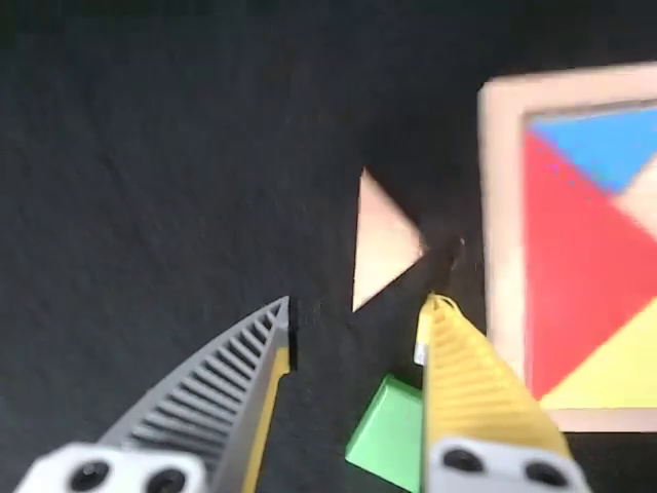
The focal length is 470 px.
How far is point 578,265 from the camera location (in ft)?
0.50

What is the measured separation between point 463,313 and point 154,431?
0.381 feet

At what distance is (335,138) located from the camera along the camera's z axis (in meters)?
0.16

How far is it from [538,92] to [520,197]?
33 millimetres

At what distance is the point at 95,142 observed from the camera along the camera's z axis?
0.554 ft

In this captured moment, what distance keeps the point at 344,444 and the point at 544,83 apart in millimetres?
144

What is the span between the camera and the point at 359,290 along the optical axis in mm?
161

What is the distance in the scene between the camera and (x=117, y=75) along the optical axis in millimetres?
164

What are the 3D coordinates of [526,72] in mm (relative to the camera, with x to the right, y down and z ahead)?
(66, -53, 148)

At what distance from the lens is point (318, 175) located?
161 millimetres

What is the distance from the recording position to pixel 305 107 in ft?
0.52

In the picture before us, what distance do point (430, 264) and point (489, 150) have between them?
1.67 inches

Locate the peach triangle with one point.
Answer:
(383, 242)

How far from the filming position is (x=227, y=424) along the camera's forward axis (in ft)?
0.28

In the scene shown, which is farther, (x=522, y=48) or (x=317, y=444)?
(x=317, y=444)

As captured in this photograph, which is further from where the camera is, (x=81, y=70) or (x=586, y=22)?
(x=81, y=70)

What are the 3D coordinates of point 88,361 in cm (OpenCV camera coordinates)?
(-8.9, 4.7, 18.4)
